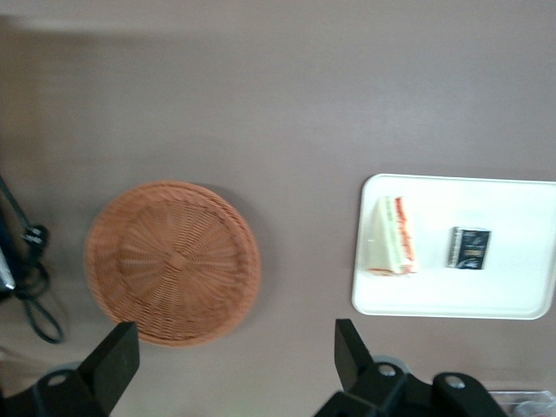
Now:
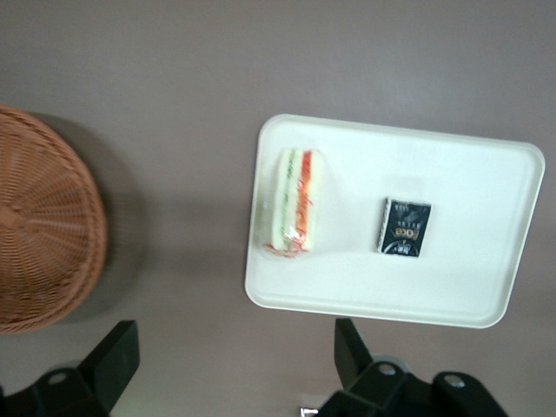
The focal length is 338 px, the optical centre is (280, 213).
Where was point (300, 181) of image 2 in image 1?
[398, 221]
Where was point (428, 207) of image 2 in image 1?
[488, 232]
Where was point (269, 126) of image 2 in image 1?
[370, 182]
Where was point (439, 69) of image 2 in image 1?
[490, 133]
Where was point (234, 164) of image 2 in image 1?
[343, 210]
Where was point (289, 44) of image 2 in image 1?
[382, 123]
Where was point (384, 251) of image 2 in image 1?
[458, 267]
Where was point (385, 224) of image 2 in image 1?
[457, 247]
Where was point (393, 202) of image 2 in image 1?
[464, 231]
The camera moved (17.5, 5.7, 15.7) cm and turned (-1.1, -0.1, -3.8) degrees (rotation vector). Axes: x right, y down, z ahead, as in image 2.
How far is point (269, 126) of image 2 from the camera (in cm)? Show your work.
In image 1: (370, 182)
Lens distortion: small
With the camera's turn undone = (370, 182) rotated by (1.1, 0.1, 3.8) degrees = (373, 182)
Shift in x = 373 - 269 = 104 px
Pixels from centre = 373 - 280 = 93 px
Depth = (focal length * move right - pixels from centre * move ahead) / shift = (338 * 17.5 - 93 * 15.7) / 104 = (5915 - 1460.1) / 104 = 4454.9 / 104 = 42.8 cm
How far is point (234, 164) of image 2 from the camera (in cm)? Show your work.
In image 1: (343, 210)
Lens distortion: small
With the camera's turn undone = (343, 210) rotated by (1.1, 0.1, 3.8) degrees = (344, 208)
Shift in x = 344 - 234 = 110 px
Pixels from centre = 344 - 280 = 64 px
Depth = (focal length * move right - pixels from centre * move ahead) / shift = (338 * 17.5 - 64 * 15.7) / 110 = (5915 - 1004.8) / 110 = 4910.2 / 110 = 44.6 cm
